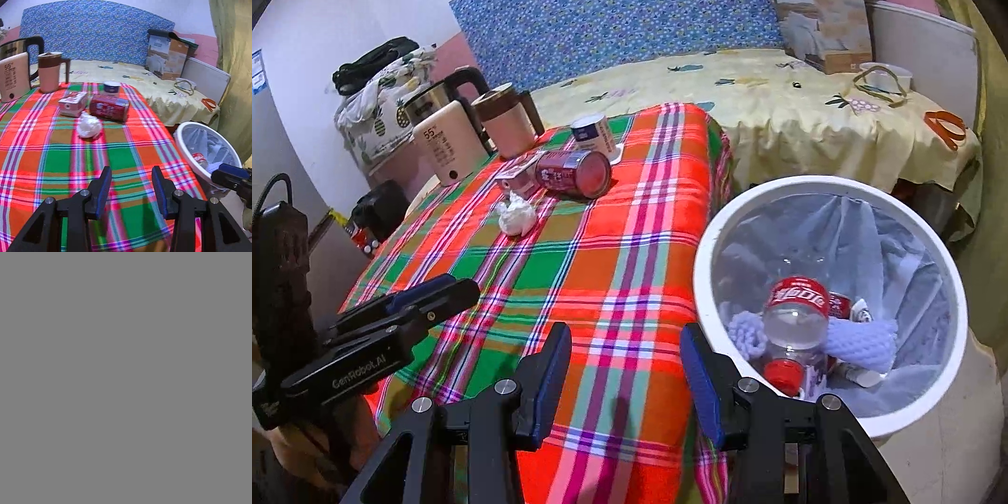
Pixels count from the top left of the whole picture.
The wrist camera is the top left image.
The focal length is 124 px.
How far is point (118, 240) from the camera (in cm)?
10.5
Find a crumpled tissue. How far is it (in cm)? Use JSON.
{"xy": [89, 127], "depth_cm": 20.1}
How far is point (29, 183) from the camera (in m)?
0.122
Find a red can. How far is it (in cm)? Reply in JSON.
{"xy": [109, 108], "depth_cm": 25.0}
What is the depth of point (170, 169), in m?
0.205
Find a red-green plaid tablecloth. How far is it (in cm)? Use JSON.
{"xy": [33, 159], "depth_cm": 15.1}
